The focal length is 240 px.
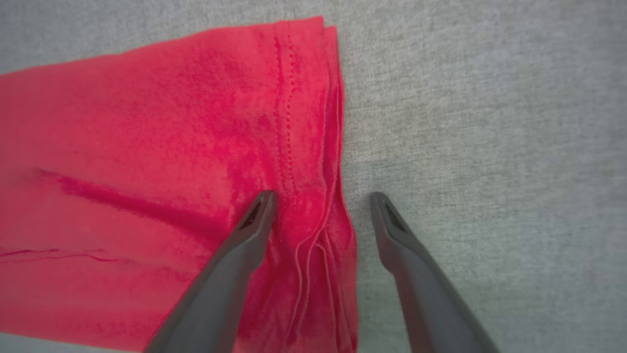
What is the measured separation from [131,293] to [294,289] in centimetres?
9.0

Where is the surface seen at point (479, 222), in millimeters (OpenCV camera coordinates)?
(64, 18, 92)

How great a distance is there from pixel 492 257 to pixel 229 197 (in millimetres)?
109

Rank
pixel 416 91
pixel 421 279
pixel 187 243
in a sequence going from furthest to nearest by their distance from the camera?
1. pixel 187 243
2. pixel 416 91
3. pixel 421 279

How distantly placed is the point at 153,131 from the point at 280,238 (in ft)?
0.245

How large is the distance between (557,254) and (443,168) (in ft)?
0.178

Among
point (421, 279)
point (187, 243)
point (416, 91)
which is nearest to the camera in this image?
point (421, 279)

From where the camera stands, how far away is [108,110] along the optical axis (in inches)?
4.25

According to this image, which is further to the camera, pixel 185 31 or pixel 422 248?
pixel 185 31

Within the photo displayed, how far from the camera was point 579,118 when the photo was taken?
0.081 meters

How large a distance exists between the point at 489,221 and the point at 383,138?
0.168ft

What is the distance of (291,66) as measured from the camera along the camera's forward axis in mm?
92

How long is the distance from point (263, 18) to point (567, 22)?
0.113 m

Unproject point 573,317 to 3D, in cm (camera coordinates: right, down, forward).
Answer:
(10.5, 5.7, 9.0)

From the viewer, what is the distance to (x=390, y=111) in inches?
3.67

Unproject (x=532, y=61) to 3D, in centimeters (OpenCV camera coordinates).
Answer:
(7.8, -4.1, 8.2)

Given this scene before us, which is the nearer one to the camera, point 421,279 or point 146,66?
point 421,279

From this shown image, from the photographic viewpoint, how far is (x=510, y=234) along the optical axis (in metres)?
0.090

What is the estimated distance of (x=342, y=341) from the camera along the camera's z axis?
0.106 metres

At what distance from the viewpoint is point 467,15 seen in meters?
0.084

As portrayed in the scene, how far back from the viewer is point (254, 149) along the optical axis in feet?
0.331

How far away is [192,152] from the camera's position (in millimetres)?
105

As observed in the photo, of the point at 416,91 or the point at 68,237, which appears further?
the point at 68,237
